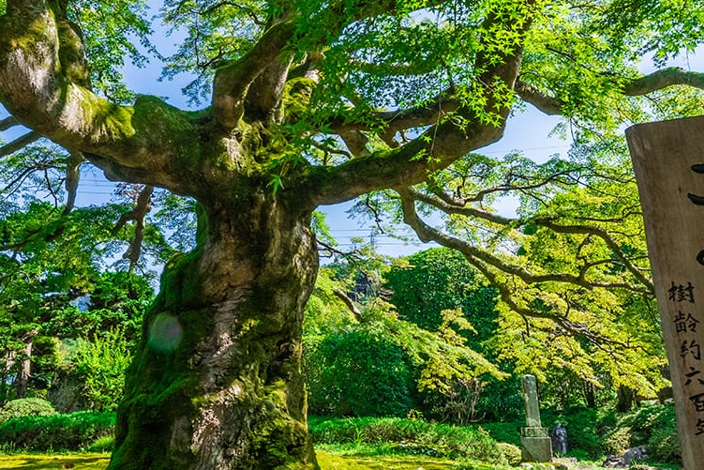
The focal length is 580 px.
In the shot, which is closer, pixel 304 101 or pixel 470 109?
pixel 470 109

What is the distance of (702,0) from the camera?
10.7 ft

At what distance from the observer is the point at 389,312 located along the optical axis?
9.96 m

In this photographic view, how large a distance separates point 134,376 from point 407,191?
3344mm

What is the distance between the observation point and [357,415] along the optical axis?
65.2 ft

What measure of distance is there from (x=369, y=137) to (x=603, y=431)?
52.0ft

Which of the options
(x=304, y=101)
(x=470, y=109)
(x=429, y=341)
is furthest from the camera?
(x=429, y=341)

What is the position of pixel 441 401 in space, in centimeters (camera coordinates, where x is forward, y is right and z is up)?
(2039, 267, -525)

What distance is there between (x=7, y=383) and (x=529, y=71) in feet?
59.3

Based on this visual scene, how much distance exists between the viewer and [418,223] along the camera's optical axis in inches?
280

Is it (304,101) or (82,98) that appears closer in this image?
(82,98)

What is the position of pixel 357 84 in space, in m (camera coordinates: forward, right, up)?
(4.07, 0.00, 1.09)

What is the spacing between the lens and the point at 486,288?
22237 mm

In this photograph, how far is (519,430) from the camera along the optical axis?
61.5 ft

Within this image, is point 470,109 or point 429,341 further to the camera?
point 429,341

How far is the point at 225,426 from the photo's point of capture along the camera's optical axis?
4589 millimetres

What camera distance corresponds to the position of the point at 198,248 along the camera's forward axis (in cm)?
535

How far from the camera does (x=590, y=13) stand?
6.22 meters

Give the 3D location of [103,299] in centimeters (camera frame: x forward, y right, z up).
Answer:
(1161, -517, -124)

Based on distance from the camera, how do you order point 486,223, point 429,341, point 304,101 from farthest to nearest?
1. point 429,341
2. point 486,223
3. point 304,101

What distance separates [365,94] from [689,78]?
268 centimetres

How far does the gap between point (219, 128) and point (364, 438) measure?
37.8 feet

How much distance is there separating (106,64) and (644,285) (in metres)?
6.74
